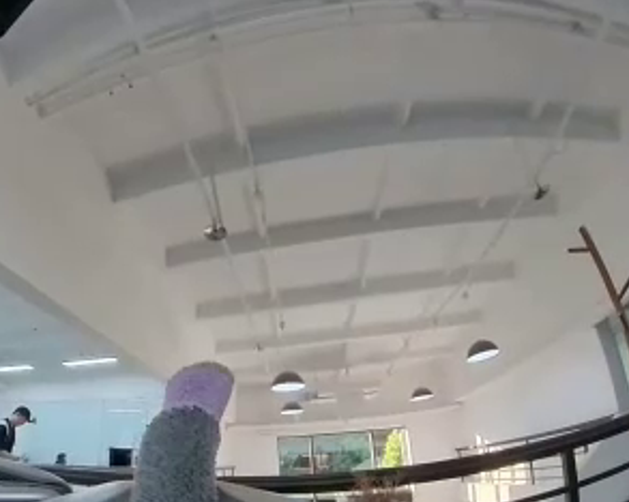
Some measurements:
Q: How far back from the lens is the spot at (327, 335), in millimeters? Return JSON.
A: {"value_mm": 6814}
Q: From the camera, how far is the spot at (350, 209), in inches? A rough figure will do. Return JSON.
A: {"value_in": 171}
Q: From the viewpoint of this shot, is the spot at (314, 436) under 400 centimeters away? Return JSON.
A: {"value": false}
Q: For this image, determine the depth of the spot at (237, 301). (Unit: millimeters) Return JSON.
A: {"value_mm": 5559}
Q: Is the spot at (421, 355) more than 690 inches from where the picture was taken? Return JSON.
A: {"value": false}
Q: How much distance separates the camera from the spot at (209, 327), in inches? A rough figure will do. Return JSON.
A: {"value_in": 231}
